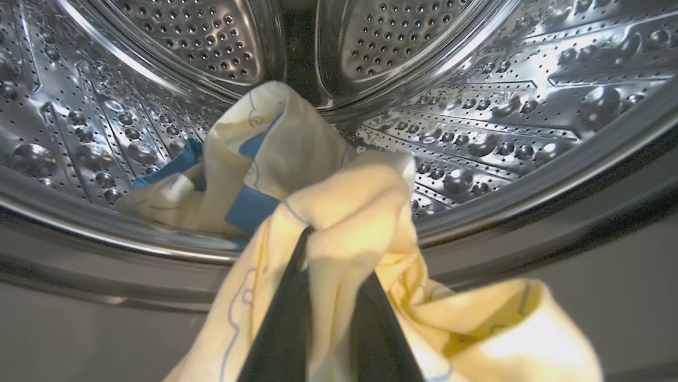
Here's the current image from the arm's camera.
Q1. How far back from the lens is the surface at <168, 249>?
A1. About 6.5 inches.

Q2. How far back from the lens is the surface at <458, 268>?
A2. About 5.8 inches.

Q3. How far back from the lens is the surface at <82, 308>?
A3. About 4.8 inches.

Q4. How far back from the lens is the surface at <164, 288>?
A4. About 5.8 inches.

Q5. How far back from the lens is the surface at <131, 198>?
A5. About 7.1 inches.

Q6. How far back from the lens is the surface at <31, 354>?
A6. About 4.0 inches.

